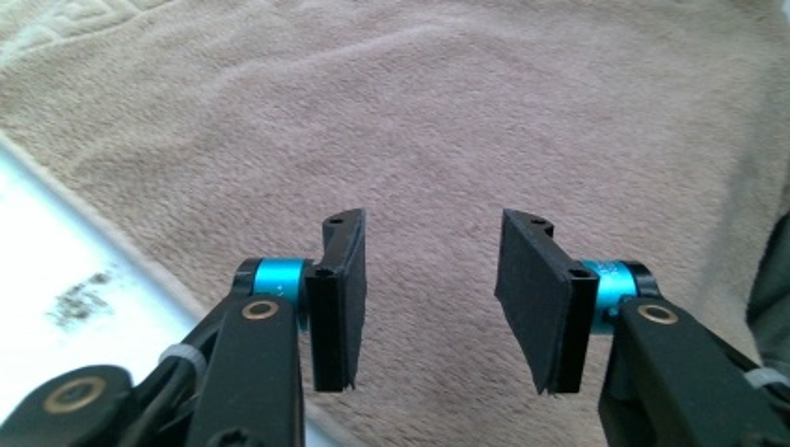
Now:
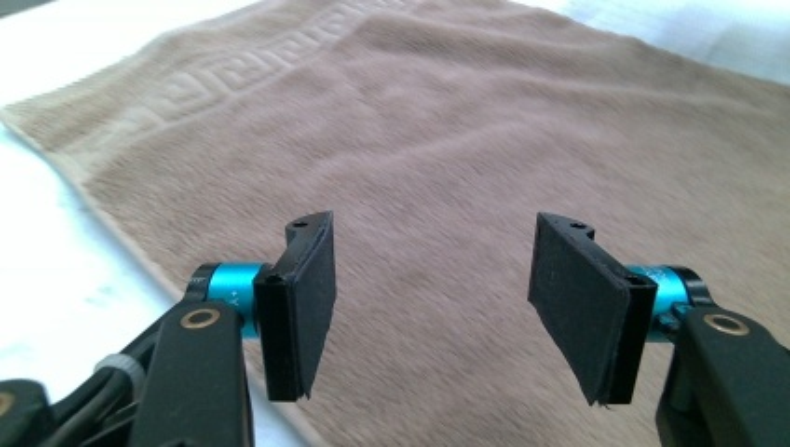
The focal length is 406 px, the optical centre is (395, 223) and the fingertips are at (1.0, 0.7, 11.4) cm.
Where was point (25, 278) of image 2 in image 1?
out of view
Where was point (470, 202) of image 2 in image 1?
[377, 96]
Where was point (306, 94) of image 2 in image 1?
[218, 10]
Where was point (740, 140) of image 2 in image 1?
[659, 32]
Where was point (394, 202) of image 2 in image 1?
[298, 100]
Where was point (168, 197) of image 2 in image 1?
[64, 108]
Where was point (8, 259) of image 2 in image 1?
out of view
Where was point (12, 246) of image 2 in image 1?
out of view
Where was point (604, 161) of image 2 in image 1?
[519, 55]
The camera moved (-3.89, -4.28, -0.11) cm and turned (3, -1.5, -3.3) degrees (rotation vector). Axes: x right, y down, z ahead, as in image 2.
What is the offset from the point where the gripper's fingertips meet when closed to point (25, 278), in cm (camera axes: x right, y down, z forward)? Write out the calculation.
Match in image 1: out of view, so can't triangulate
Estimated depth ~ 17.8 cm
Right of the camera ~ -16.4 cm
Down from the camera ~ 2.4 cm
Offset = (right, down, depth) - fingertips = (-16.4, 2.4, 17.8) - (1.0, 0.7, 11.4) = (-17.4, 1.7, 6.4) cm
Between the fingers? no
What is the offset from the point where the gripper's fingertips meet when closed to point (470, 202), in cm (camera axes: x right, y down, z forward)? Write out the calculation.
Match in image 1: (377, 96)
Lens distortion: small
With the camera's turn undone = (377, 96) rotated by (-3, 1.5, 3.3) degrees = (394, 119)
Parallax in y = 119 - 202 = -83 px
Pixels from centre = 119 - 223 = -104 px
Depth = (focal length * move down - pixels from centre * move ahead) / parallax = (406 * (-4.28) - (-104) * (-0.11)) / (-83) = (-1737.68 - 11.44) / (-83) = -1749.12 / (-83) = 21.1 cm
Right of the camera = (x - centre x) * depth / focal length = (470 - 395) * 21.1 / 406 = 3.9 cm
Down from the camera = (y - centre y) * depth / focal length = (202 - 223) * 21.1 / 406 = -1.1 cm
Offset = (right, down, depth) - fingertips = (3.9, -1.1, 21.1) - (1.0, 0.7, 11.4) = (2.9, -1.8, 9.7) cm
Between the fingers? no
